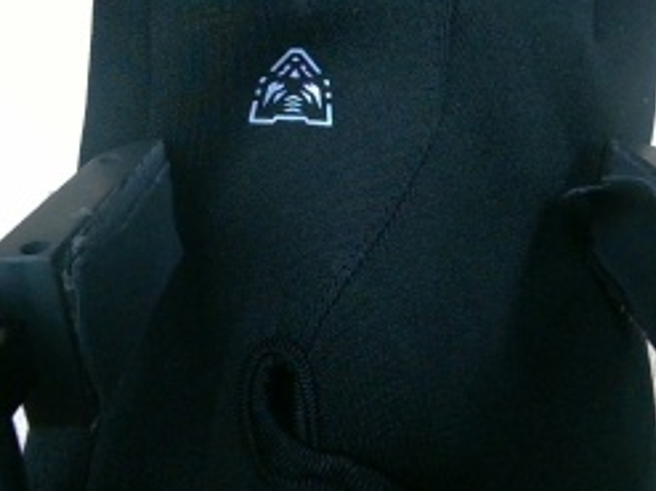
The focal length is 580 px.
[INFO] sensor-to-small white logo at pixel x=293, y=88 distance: 10 centimeters
